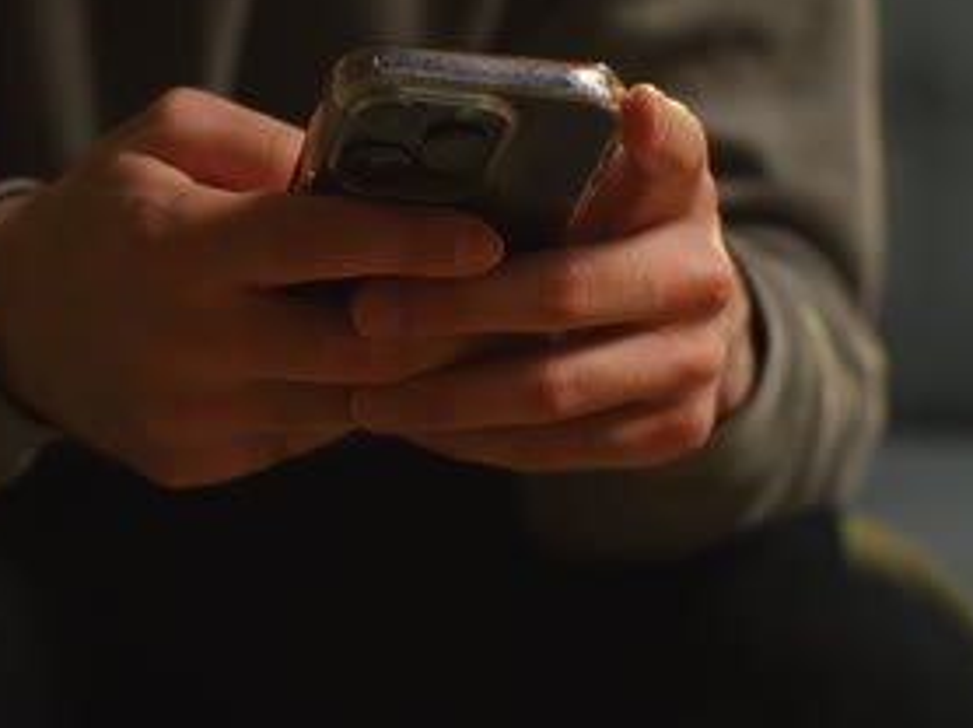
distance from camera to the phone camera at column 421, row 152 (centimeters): 52.2
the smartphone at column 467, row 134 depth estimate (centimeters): 51.7
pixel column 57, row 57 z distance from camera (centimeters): 76.6
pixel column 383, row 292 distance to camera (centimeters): 55.7
